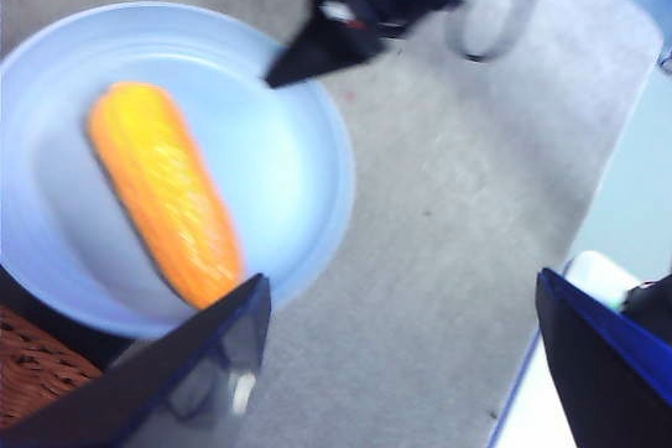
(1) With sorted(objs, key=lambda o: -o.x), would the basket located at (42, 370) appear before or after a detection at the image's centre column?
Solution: after
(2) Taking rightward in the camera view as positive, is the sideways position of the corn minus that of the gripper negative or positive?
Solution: negative
